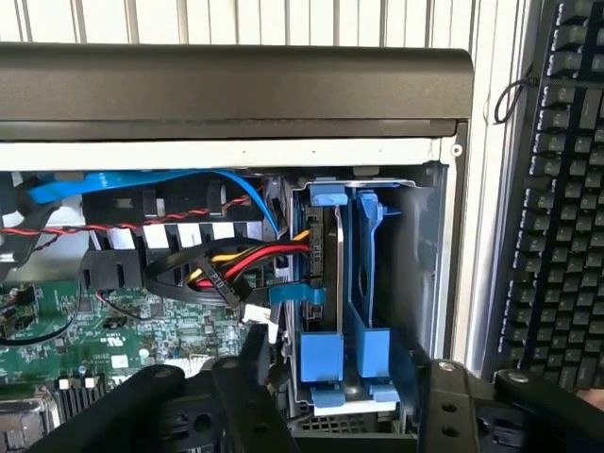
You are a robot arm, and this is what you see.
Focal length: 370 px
| depth of the surface at (195, 69) | 0.143 m |
| closer one (the surface at (301, 272), the surface at (24, 66)) | the surface at (24, 66) |
| the surface at (559, 288) z-depth | 0.338 m |
| dist the surface at (559, 288) to the surface at (301, 272) | 0.283 m |
